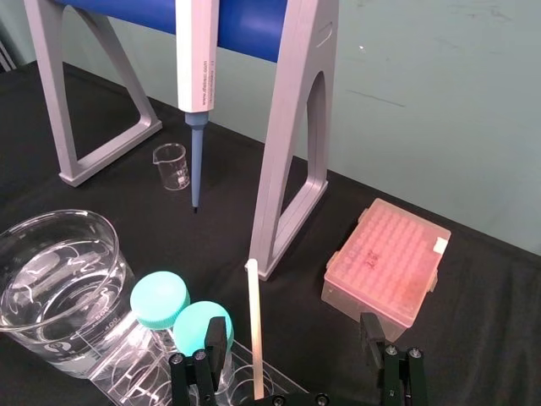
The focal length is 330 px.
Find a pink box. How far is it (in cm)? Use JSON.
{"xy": [382, 274], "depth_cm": 30.2}
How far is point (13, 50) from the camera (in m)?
1.341
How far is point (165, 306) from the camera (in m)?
0.197
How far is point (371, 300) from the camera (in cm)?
28.9
